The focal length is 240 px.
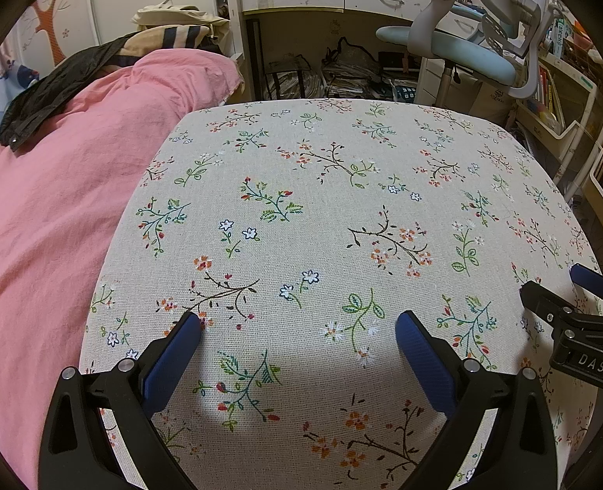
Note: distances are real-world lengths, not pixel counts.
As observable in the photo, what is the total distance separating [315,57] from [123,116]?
1422 mm

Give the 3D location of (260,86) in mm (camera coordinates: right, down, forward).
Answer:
(-211, -824, 1046)

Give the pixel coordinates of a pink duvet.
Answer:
[65, 196]

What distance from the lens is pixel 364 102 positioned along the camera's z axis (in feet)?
0.852

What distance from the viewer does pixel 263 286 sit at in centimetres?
12.5

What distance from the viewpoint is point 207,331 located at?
0.110m

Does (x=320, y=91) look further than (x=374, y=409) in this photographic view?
Yes

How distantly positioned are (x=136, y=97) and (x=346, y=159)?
1.078 ft

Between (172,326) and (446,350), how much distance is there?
0.128 metres

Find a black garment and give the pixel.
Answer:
(53, 95)

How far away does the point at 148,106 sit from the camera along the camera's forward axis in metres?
0.237

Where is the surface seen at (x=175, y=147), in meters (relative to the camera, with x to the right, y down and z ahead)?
(-0.126, -0.098, 0.204)

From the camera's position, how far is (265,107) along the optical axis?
24.8 cm

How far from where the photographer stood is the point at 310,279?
128 millimetres

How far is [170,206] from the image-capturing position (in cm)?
15.9

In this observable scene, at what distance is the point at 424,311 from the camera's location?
0.379 feet

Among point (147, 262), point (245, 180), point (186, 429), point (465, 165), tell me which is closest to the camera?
point (186, 429)

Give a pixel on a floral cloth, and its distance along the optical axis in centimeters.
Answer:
[338,212], 15.5 centimeters

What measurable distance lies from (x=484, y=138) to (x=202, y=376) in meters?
0.386

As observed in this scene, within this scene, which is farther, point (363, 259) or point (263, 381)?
point (363, 259)
